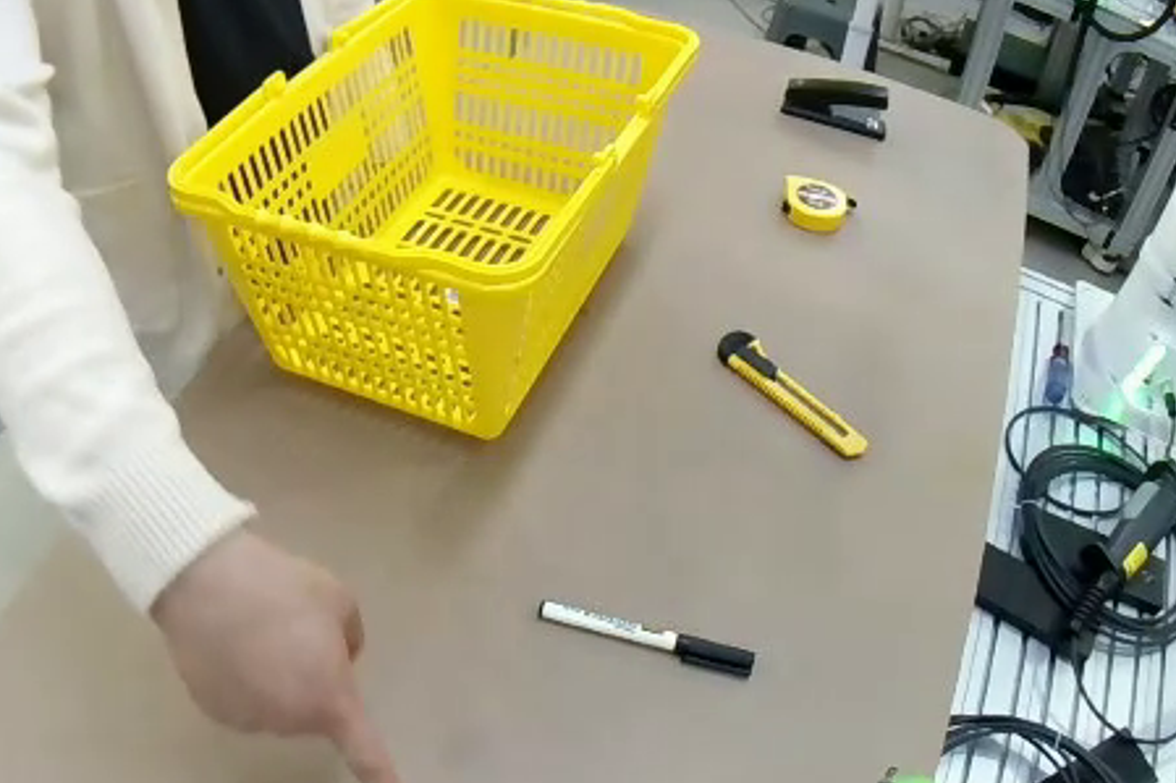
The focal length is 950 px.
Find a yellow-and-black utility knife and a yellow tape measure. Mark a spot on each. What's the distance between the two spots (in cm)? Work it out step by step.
Yellow-and-black utility knife: at (737, 349), depth: about 72.3 cm
Yellow tape measure: at (813, 205), depth: about 83.4 cm
Difference across the image: about 18.8 cm
Depth difference = 83.4 - 72.3 = 11.1 cm
Straight-line distance = sqrt(difference across the image^2 + depth difference^2) = sqrt(18.8^2 + 11.1^2) = 21.8 cm
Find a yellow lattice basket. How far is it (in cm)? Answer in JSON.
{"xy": [417, 205], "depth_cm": 80.1}
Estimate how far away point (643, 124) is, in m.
0.597
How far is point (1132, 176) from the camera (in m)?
2.178
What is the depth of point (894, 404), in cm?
71.7
